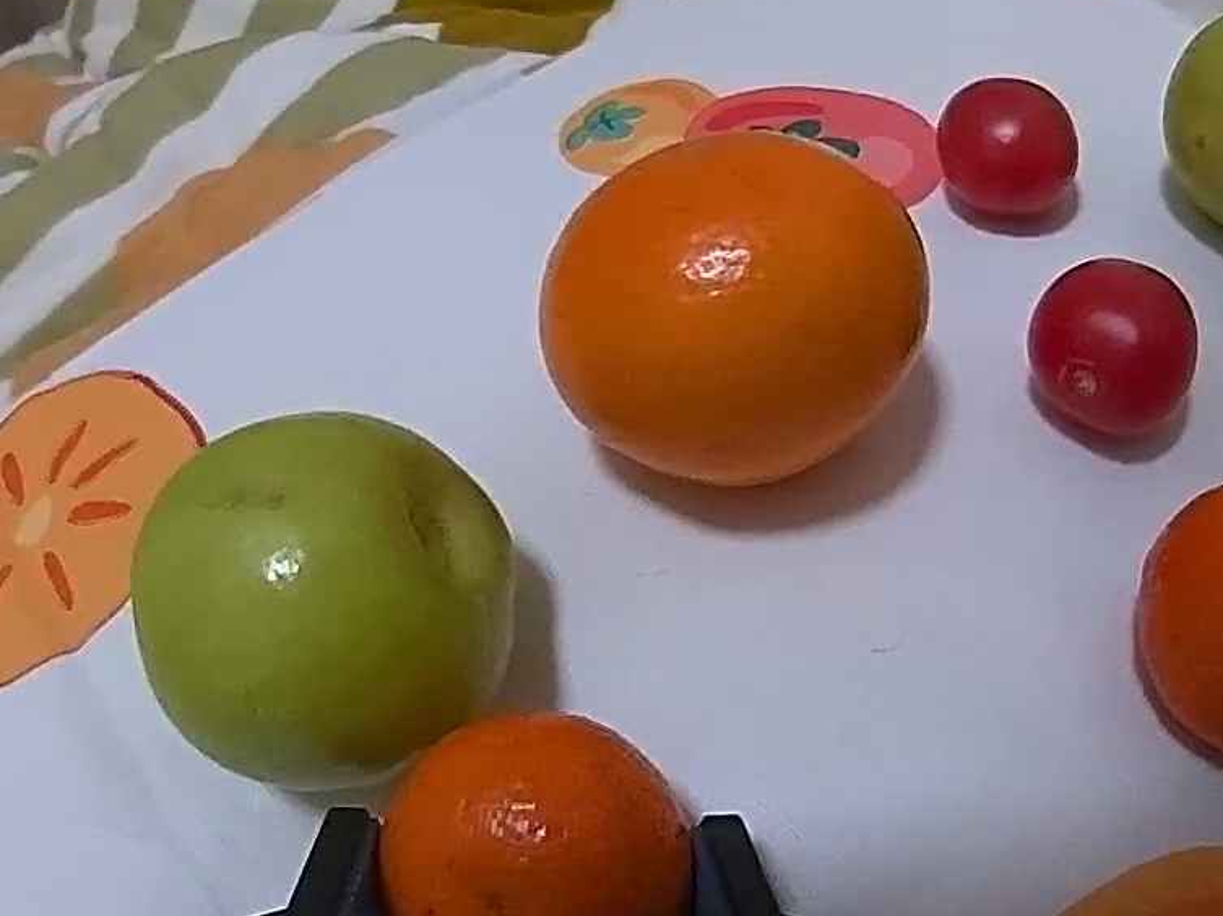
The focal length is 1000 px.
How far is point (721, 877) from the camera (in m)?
0.106
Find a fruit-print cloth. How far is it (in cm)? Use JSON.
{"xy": [791, 632], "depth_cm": 14.6}
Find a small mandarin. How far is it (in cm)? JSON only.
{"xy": [535, 863], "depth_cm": 10.5}
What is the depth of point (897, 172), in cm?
20.2
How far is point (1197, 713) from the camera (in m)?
0.111
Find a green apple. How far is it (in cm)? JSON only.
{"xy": [324, 595], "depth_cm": 11.6}
